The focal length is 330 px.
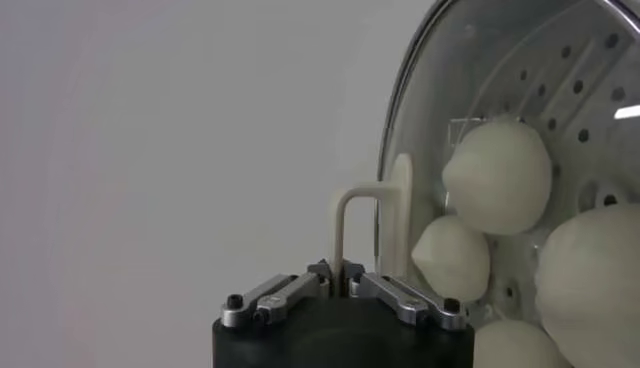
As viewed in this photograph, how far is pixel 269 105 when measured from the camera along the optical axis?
18.60 inches

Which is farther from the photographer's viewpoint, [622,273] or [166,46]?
[166,46]

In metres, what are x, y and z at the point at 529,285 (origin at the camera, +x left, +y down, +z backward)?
(-0.144, 0.069, -0.226)

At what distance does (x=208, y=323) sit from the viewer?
503 millimetres

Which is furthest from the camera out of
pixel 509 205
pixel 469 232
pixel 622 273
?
pixel 469 232

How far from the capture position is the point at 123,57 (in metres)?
0.45

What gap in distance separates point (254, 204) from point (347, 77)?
0.753 ft

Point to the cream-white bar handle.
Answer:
[338,226]

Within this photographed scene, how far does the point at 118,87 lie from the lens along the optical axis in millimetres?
453

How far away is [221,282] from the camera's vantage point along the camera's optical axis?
498 millimetres

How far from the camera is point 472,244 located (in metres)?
0.26

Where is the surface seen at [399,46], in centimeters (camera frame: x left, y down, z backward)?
(-11.3, -20.1, -47.4)

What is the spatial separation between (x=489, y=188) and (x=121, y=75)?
1.574ft

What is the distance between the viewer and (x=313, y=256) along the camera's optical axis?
0.50m

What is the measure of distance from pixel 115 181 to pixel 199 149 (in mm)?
128

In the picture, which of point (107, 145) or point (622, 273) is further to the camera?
point (107, 145)

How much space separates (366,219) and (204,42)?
0.34 m

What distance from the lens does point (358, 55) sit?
472 millimetres
